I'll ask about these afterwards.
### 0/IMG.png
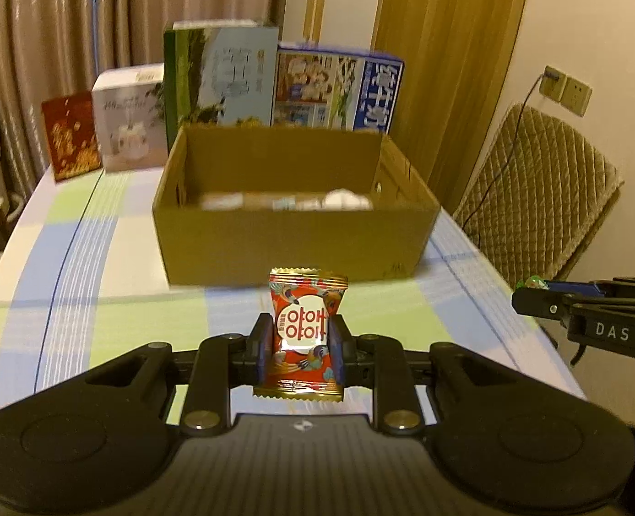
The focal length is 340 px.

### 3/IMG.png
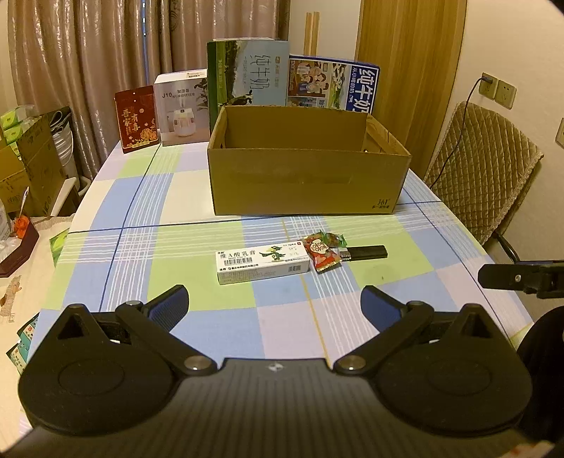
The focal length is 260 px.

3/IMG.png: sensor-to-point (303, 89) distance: 66.6 cm
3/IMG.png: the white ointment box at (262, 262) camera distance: 34.8 cm
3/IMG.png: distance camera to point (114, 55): 106.7 cm
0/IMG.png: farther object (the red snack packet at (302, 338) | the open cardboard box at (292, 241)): the open cardboard box
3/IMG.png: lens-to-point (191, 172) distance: 55.4 cm
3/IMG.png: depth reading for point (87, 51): 95.3 cm
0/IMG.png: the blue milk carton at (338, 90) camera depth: 64.9 cm
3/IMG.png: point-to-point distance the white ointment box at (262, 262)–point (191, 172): 31.4 cm
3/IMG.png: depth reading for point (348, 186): 42.7 cm
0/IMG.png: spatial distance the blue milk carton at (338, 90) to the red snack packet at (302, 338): 63.1 cm
